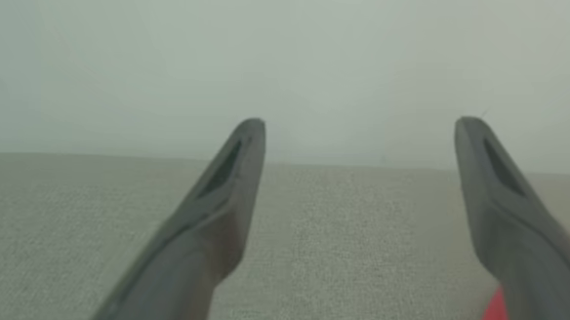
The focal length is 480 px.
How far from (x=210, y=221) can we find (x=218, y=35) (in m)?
0.49

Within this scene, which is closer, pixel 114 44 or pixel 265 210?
pixel 265 210

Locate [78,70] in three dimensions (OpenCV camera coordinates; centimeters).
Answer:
(-23.3, -10.3, 56.3)

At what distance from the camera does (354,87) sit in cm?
57.4

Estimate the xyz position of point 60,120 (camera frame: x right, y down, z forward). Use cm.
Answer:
(-26.3, -4.8, 58.9)

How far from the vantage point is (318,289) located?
30.5 centimetres

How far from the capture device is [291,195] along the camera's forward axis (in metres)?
0.40

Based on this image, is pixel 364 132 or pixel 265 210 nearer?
pixel 265 210

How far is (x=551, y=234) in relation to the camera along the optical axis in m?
0.07

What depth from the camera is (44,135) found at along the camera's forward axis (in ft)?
1.96

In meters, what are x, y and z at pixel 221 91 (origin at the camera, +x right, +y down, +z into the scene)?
(-0.075, -0.083, 0.575)

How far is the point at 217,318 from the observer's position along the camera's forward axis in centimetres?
28.6

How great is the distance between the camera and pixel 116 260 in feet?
1.07

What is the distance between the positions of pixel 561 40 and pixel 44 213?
58.4 centimetres

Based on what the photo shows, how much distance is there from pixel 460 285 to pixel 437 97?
325mm

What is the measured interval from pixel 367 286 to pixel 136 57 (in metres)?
0.39

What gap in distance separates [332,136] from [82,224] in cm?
32.6

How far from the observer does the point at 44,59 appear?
557mm

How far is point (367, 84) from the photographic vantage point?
571 millimetres

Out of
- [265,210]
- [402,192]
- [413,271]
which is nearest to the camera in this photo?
[413,271]

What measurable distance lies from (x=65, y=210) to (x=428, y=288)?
10.56 inches

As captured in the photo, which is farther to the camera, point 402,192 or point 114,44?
point 114,44

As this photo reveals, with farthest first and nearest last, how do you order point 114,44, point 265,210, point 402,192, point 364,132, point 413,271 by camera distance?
point 364,132
point 114,44
point 402,192
point 265,210
point 413,271
